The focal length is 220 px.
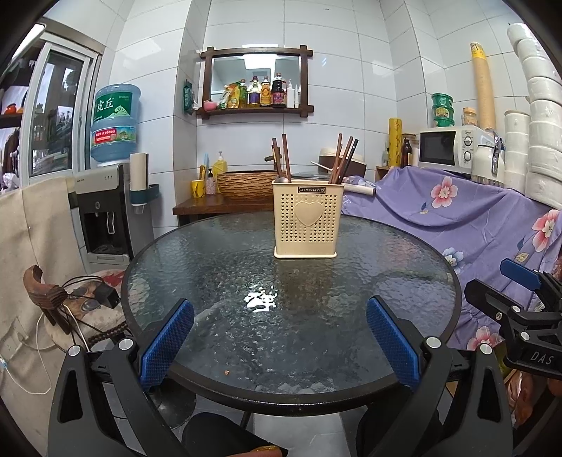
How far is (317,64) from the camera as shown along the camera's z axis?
1.16 m

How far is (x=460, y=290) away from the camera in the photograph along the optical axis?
29.5 centimetres

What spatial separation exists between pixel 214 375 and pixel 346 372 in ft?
0.45

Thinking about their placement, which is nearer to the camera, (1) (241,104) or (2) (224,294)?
(2) (224,294)

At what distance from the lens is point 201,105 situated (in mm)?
1188

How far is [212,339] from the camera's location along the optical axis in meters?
0.23

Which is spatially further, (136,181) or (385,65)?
(385,65)

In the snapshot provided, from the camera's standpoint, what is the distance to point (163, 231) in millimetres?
1067

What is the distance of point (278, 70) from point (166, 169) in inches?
39.42

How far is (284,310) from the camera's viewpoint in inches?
11.52

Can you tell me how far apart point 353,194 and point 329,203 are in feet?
2.24

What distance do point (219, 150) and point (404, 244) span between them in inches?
49.10

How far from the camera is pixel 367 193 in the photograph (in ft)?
3.15

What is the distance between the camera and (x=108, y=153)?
2.305 feet

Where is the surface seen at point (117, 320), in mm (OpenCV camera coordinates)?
(-368, 190, 357)

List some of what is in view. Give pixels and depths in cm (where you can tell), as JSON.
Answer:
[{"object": "water dispenser", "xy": [105, 211]}, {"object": "purple floral cloth", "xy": [467, 218]}, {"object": "cream utensil holder", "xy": [305, 223], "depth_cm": 42.4}, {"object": "round glass table", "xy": [217, 266]}]

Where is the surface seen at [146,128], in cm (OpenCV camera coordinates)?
(-70.5, -57.0, 87.2)

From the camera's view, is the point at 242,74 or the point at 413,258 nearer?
the point at 413,258
